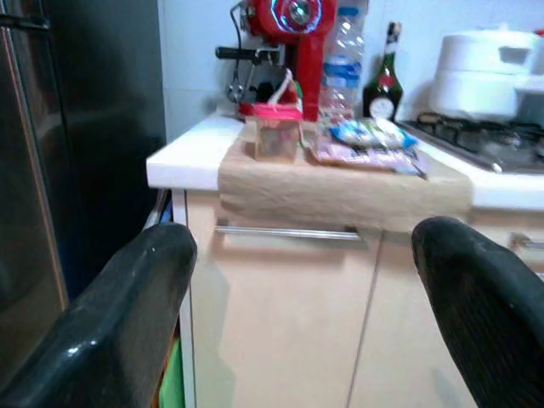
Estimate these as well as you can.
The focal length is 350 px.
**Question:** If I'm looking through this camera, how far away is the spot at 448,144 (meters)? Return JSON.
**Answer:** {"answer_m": 0.636}

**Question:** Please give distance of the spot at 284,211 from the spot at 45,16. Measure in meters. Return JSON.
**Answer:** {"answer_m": 0.371}

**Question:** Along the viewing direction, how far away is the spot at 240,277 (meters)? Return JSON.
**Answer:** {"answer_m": 0.525}

